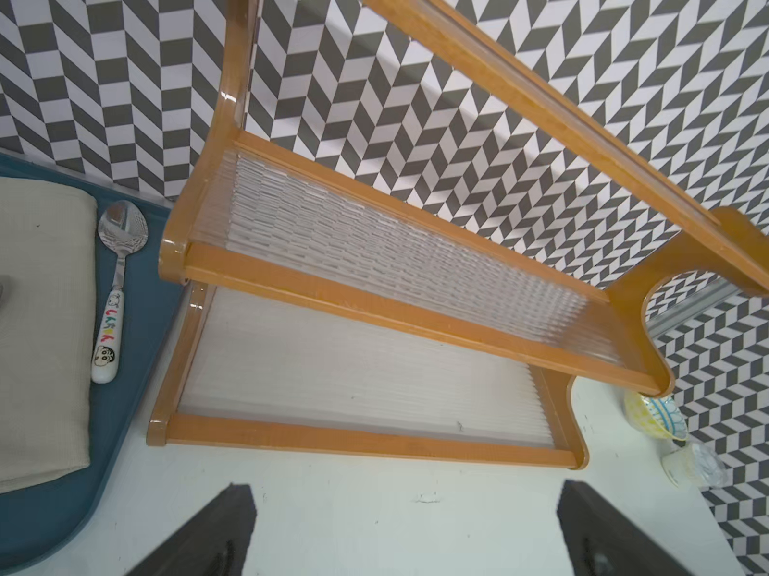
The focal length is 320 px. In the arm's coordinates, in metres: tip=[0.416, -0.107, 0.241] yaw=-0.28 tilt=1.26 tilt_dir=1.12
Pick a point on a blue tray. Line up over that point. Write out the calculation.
Blue tray: at (27, 523)
Going straight down, the gripper lands at: (251, 575)
Error right in the picture ≈ -0.143 m
Error up in the picture ≈ 0.018 m
Picture right, in the arm's axes = (cos(yaw), sin(yaw)) = (cos(-0.28), sin(-0.28)) = (0.961, -0.276)
Picture up, in the arm's axes = (-sin(yaw), cos(yaw)) = (0.276, 0.961)
Move = error right * picture right + error up * picture up = -0.143 * (0.961, -0.276) + 0.018 * (0.276, 0.961) = (-0.132, 0.057) m
New position = tip + move = (0.416, -0.107) + (-0.132, 0.057) = (0.284, -0.050) m
Distance to move = sqrt((-0.132)^2 + 0.057^2) = 0.144 m
Lined up to begin with (within 0.02 m)? 0.144 >= 0.02, so no
